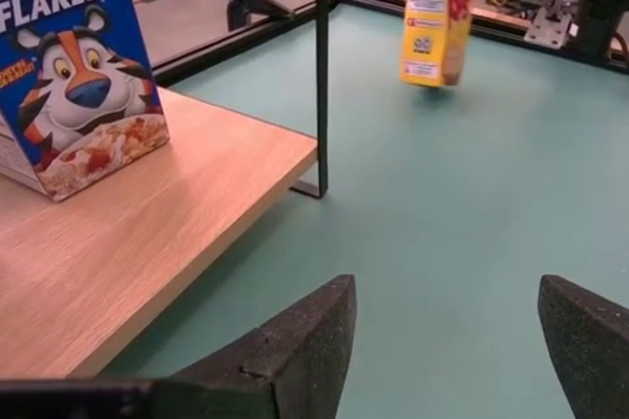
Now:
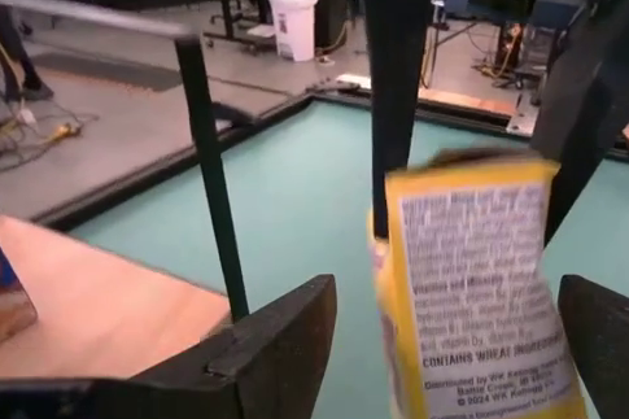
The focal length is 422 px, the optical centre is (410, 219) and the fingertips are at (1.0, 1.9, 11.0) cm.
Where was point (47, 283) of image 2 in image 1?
[171, 115]
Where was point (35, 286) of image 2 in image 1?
[167, 114]
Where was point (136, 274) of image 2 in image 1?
[235, 117]
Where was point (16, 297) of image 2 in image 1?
[159, 118]
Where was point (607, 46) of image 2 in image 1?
out of view
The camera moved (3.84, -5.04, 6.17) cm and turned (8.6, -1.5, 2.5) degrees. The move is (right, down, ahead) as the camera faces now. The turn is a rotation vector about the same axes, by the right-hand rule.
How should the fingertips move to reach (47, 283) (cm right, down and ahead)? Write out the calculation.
Match in image 1: (171, 115)
Lens distortion: small
Without the rotation = (171, 115) rotated by (-8.6, 1.5, -2.5) degrees = (188, 191)
Disparity in x = 188 − 47 = 141 px
Pixels from centre = 188 − 410 = -222 px
Depth = (focal length × move right − pixels from centre × move ahead) / disparity = (422 × 3.84 − (-222) × 6.17) / 141 = (1620.48 − (-1369.74)) / 141 = 2990.22 / 141 = 21.2 cm
Right of the camera ≈ -18.5 cm
Down from the camera ≈ 3.3 cm
Offset = (right, down, depth) − fingertips = (-18.5, 3.3, 21.2) − (1.0, 1.9, 11.0) = (-19.5, 1.4, 10.2) cm
Is that point where the fingertips would close? no
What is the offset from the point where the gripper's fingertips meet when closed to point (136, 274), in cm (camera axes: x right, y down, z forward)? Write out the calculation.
Match in image 1: (235, 117)
Lens distortion: small
Without the rotation = (235, 117) rotated by (-8.6, 1.5, -2.5) degrees = (249, 190)
Disparity in x = 249 − 136 = 113 px
Pixels from centre = 249 − 410 = -161 px
Depth = (focal length × move right − pixels from centre × move ahead) / disparity = (422 × 3.84 − (-161) × 6.17) / 113 = (1620.48 − (-993.37)) / 113 = 2613.85 / 113 = 23.1 cm
Right of the camera ≈ -15.2 cm
Down from the camera ≈ 3.0 cm
Offset = (right, down, depth) − fingertips = (-15.2, 3.0, 23.1) − (1.0, 1.9, 11.0) = (-16.2, 1.1, 12.1) cm
Is that point where the fingertips would close? no
